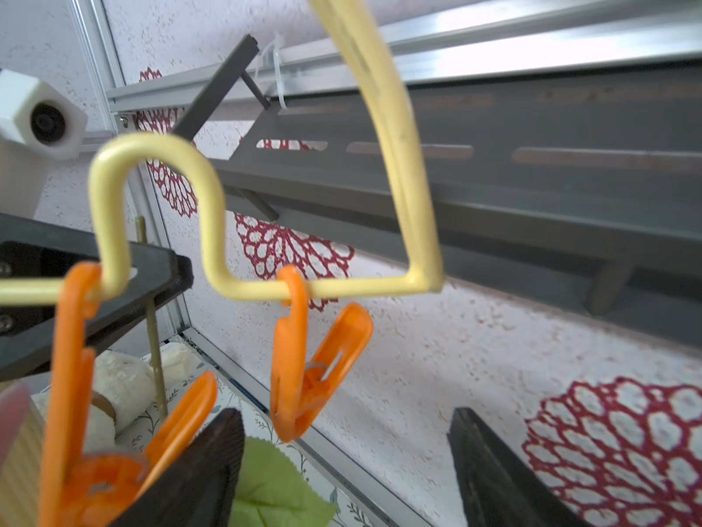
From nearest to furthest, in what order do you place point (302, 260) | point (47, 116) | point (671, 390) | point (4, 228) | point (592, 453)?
point (4, 228)
point (47, 116)
point (671, 390)
point (592, 453)
point (302, 260)

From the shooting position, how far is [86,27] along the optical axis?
43.5 centimetres

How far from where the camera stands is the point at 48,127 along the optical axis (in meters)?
0.152

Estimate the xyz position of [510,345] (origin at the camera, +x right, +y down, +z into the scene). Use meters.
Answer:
(0.121, 0.058, 0.227)

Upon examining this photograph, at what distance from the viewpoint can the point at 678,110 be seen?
10.4 centimetres

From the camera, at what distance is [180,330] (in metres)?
0.662

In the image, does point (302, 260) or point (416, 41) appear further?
point (302, 260)

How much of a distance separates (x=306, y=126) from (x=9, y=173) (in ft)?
0.536

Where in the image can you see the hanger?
[405, 183]

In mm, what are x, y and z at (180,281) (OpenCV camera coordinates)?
(-87, 9, 149)

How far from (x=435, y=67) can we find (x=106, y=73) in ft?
1.884

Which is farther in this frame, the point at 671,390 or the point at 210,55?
the point at 210,55

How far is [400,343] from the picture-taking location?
0.972 feet

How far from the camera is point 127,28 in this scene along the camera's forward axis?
1.376 feet

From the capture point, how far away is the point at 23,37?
0.406 metres

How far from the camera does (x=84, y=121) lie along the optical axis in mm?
168

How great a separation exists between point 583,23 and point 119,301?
0.755 feet

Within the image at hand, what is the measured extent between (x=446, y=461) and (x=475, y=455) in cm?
28.3
